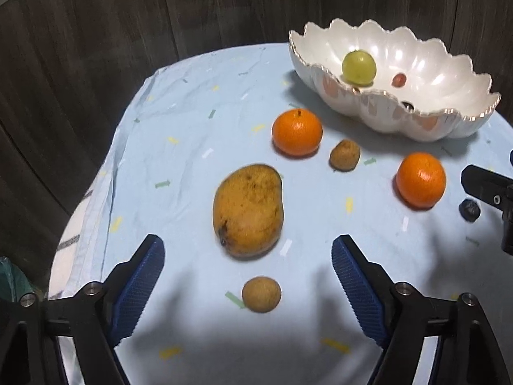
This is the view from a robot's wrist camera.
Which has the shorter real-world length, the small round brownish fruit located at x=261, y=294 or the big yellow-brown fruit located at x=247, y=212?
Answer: small round brownish fruit
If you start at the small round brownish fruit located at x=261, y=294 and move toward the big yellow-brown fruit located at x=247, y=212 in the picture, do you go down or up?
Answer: up
